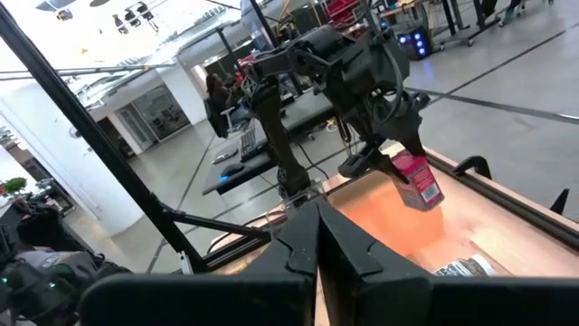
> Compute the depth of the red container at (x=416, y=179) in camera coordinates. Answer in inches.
About 18.3 in from the camera.
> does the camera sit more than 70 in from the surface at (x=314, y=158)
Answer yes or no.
yes
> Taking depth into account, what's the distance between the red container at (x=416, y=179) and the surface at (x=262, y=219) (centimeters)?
They're about 62.0 cm apart.
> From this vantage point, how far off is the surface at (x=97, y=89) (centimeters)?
483.9 cm or so.
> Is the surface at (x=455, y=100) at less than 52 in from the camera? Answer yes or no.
no
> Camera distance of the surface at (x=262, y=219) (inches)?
The camera is 38.9 in from the surface at (x=262, y=219).
